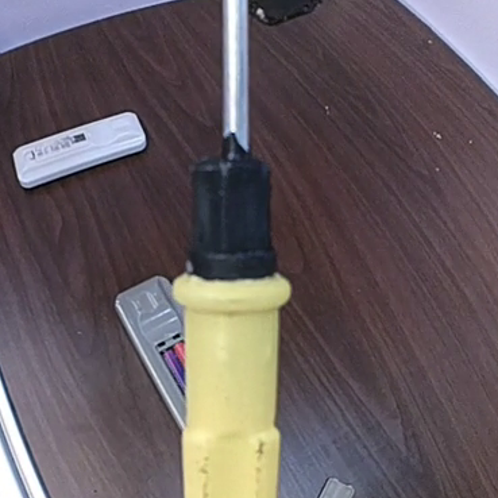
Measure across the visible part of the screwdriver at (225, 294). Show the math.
Real span ≈ 1.8 cm
Endpoints: (174, 294), (289, 294)
Span in pixels = 289 - 174 = 115 px
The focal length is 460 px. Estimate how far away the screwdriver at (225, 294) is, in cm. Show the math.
Distance = focal length × real span / span in pixels = 460 × 1.8 / 115 = 7.2 cm
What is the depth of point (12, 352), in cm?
35.2
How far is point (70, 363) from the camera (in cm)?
35.4
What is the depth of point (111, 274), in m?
0.387
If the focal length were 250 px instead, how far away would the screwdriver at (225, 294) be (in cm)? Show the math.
Distance = focal length × real span / span in pixels = 250 × 1.8 / 115 = 3.9 cm
